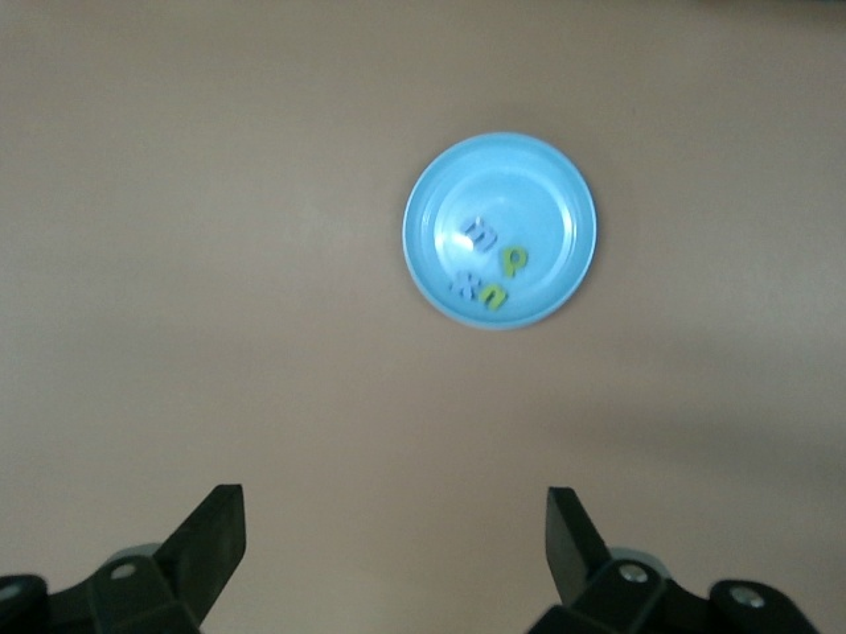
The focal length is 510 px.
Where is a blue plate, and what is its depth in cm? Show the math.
Position in the image: (500, 214)
Opposite edges: (499, 134), (499, 328)
Size in pixels = 328 - 134 = 194 px
True size: about 20.1 cm
Depth = focal length * true size / size in pixels = 510 * 20.1 / 194 = 52.8 cm
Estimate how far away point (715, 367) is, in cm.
52.6
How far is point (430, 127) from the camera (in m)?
0.55
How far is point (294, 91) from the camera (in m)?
0.58
